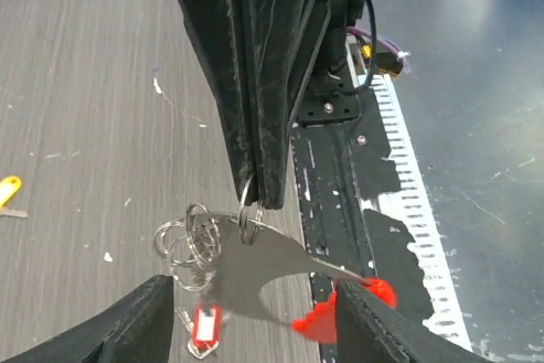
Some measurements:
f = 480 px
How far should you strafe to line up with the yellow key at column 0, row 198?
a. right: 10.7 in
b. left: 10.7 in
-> b
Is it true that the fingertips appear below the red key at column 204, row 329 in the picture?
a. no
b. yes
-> a
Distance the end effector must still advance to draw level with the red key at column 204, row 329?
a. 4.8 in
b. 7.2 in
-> a
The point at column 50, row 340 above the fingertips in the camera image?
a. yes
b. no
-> b
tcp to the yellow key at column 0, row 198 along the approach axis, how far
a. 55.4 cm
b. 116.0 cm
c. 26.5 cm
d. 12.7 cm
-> c
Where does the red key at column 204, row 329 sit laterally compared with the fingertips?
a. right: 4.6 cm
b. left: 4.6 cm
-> b
